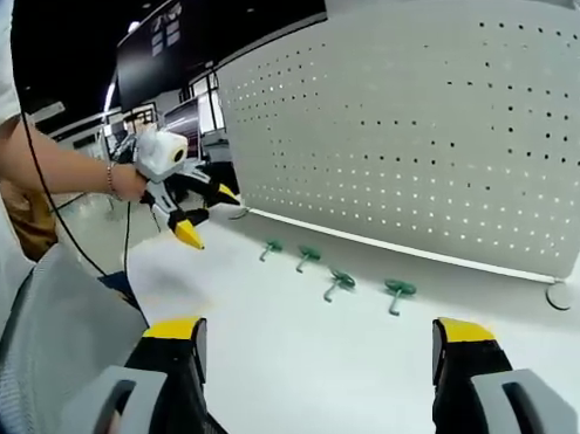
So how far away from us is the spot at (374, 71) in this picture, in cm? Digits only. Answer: 27.9
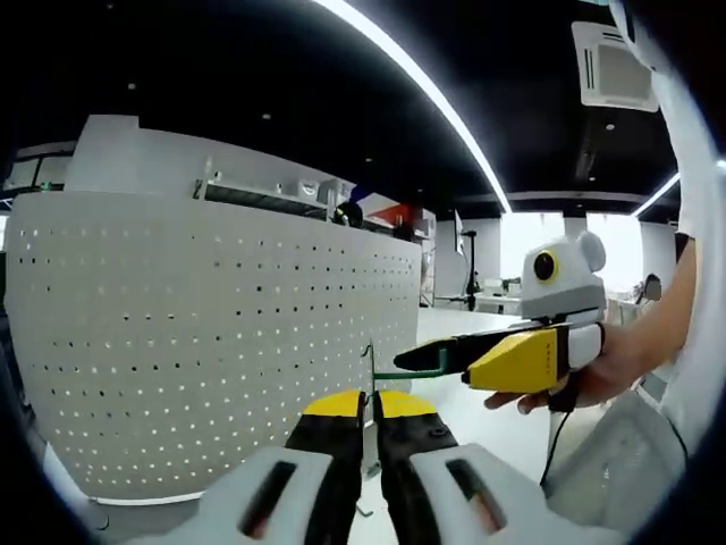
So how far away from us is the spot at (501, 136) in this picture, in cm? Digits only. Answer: 244.5
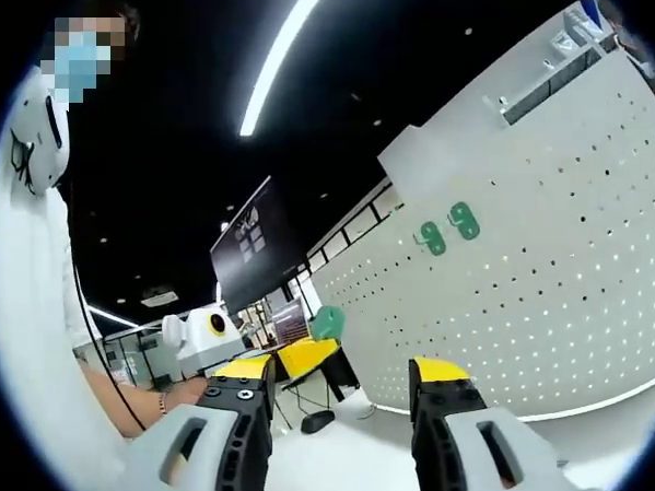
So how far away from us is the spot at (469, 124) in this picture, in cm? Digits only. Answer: 202.6
